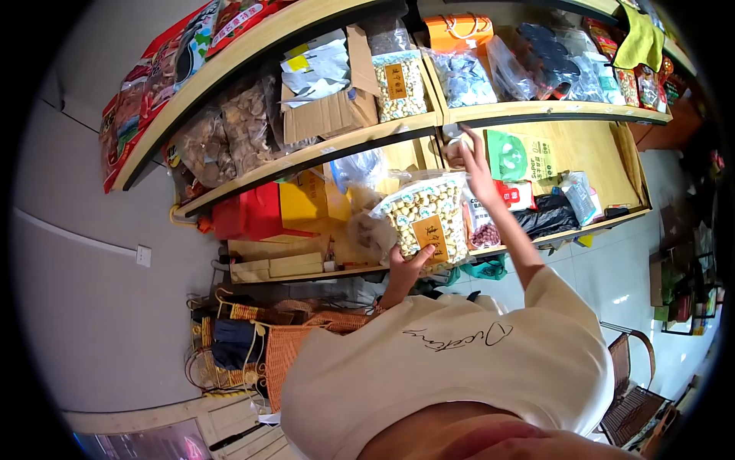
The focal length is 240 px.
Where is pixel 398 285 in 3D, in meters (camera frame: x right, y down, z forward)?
(0.045, 0.100, 0.421)

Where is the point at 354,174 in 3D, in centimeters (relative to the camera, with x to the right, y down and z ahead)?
(-7.1, -21.2, 86.5)

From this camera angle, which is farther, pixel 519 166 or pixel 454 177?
pixel 519 166

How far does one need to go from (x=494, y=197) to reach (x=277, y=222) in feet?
2.385

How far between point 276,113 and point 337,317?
2.531 ft

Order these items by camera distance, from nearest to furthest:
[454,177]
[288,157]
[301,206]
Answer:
1. [454,177]
2. [288,157]
3. [301,206]

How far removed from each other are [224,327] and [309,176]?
27.77 inches

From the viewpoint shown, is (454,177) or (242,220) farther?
(242,220)

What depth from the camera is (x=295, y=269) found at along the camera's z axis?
3.407 feet

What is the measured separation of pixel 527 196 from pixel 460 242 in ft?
2.016

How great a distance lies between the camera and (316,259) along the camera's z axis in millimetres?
1018

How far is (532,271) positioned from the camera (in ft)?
1.181

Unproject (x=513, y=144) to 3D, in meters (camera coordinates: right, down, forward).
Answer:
(0.604, -0.373, 0.827)

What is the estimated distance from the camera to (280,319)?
1.056 meters

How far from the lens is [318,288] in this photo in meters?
1.645

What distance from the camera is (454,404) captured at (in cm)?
16.1

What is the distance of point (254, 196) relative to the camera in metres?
0.866

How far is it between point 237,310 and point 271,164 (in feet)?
2.048

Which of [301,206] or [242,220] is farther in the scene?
[242,220]

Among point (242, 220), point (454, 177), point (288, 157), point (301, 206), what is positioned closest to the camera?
point (454, 177)

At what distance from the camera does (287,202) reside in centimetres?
79.2

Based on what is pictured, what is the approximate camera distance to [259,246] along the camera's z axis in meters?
1.143

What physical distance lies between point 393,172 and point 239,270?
0.929 metres
